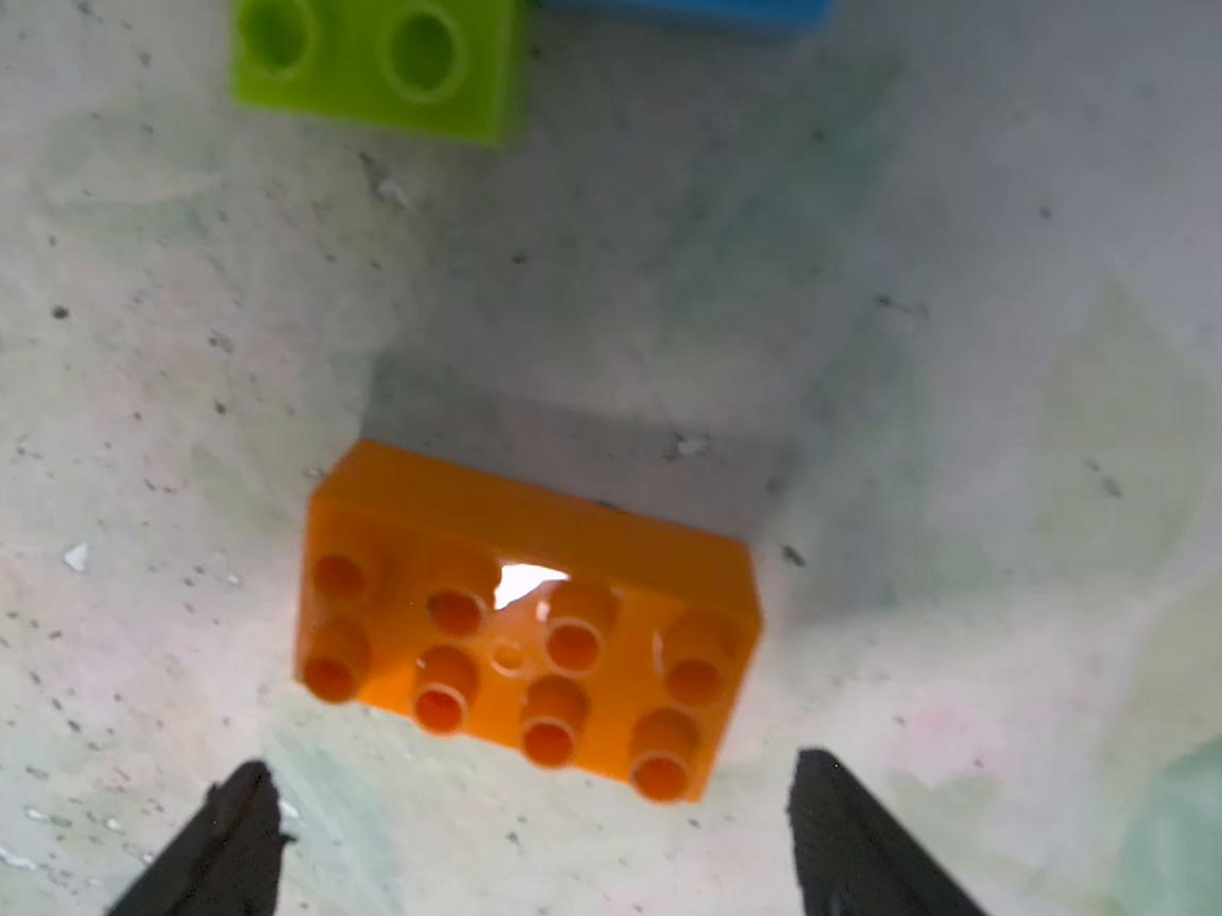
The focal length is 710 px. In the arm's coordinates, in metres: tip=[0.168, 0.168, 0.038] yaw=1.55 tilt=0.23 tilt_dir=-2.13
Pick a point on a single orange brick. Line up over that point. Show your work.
Single orange brick: at (526, 655)
Where the gripper would land: (532, 741)
Offset right in the image ≈ -0.001 m
Offset up in the image ≈ 0.011 m
Image right, in the arm's axes = (cos(yaw), sin(yaw)) = (cos(1.55), sin(1.55)) = (0.021, 1.000)
Image up, in the arm's axes = (-sin(yaw), cos(yaw)) = (-1.000, 0.021)
Move = offset right × image right + offset up × image up = -0.001 × (0.021, 1.000) + 0.011 × (-1.000, 0.021) = (-0.011, -0.001) m
Target = tip + move = (0.168, 0.168) + (-0.011, -0.001) = (0.157, 0.167) m
Distance to move = √((-0.011)² + (-0.001)²) = 0.011 m
Lined up before the move (within 0.02 m)? 0.011 < 0.02, so yes
